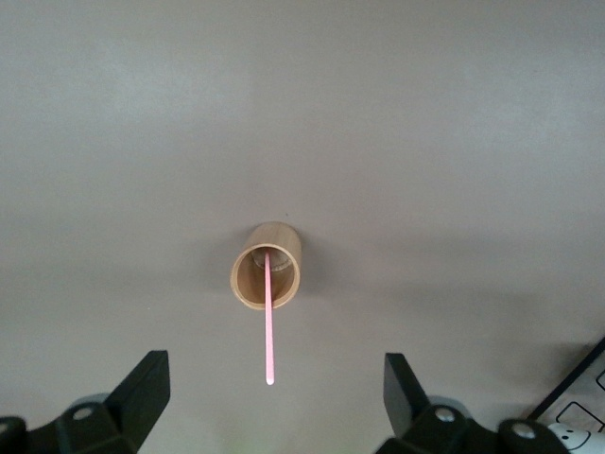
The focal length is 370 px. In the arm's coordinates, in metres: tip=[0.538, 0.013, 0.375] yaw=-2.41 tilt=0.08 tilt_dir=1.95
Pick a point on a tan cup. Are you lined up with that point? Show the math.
Tan cup: at (276, 236)
Where the gripper would land: (301, 221)
Error right in the image: about -0.028 m
Error up in the image: about -0.004 m
Image right, in the arm's axes = (cos(yaw), sin(yaw)) = (cos(-2.41), sin(-2.41)) = (-0.744, -0.668)
Image up, in the arm's axes = (-sin(yaw), cos(yaw)) = (0.668, -0.744)
Move = error right * image right + error up * image up = -0.028 * (-0.744, -0.668) + (-0.004) * (0.668, -0.744) = (0.018, 0.022) m
Goal = tip + move = (0.538, 0.013) + (0.018, 0.022) = (0.556, 0.035) m
Length of the move = sqrt(0.018^2 + 0.022^2) = 0.028 m
Lined up (within 0.02 m)? 0.028 >= 0.02, so no
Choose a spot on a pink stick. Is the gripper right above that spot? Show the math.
Pink stick: at (267, 265)
Where the gripper would land: (301, 221)
Error right in the image: about -0.042 m
Error up in the image: about -0.043 m
Image right, in the arm's axes = (cos(yaw), sin(yaw)) = (cos(-2.41), sin(-2.41)) = (-0.744, -0.668)
Image up, in the arm's axes = (-sin(yaw), cos(yaw)) = (0.668, -0.744)
Move = error right * image right + error up * image up = -0.042 * (-0.744, -0.668) + (-0.043) * (0.668, -0.744) = (0.003, 0.060) m
Goal = tip + move = (0.538, 0.013) + (0.003, 0.060) = (0.541, 0.073) m
Length of the move = sqrt(0.003^2 + 0.060^2) = 0.060 m
Lined up (within 0.02 m)? 0.060 >= 0.02, so no
